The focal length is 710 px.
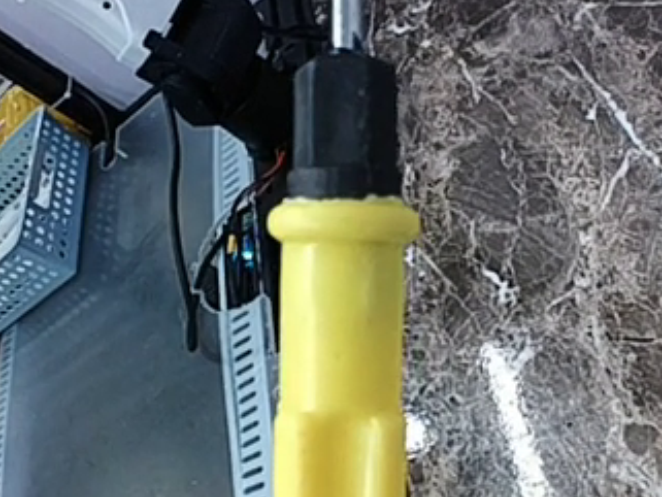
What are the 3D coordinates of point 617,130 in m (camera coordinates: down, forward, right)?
(-0.067, 0.380, 0.165)

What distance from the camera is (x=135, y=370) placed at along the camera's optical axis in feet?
1.87

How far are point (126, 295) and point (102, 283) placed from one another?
2.09 inches

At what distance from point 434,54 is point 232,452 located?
0.32 meters

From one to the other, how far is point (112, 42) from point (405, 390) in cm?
29.7

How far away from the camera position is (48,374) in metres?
0.66

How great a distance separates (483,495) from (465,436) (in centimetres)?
3.5

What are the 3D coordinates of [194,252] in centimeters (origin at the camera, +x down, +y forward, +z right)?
(0.3, 58.5, -11.4)

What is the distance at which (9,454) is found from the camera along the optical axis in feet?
2.14

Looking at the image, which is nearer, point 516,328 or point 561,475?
point 561,475

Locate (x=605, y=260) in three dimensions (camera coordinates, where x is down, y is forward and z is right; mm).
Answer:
(7, 353, 144)

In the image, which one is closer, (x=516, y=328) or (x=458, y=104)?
(x=516, y=328)

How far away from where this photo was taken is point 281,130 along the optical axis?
53.8 cm

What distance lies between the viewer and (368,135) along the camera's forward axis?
0.275ft

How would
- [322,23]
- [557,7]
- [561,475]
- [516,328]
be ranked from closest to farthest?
[561,475] → [516,328] → [557,7] → [322,23]

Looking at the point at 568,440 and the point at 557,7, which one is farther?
the point at 557,7

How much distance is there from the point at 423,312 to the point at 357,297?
1.111 ft

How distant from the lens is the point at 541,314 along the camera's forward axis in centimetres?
36.5

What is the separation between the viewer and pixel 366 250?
0.272ft

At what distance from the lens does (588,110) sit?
399mm

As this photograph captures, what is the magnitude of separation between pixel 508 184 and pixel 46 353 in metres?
0.50

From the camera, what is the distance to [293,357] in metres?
0.08

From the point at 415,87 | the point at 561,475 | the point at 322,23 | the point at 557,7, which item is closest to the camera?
the point at 561,475
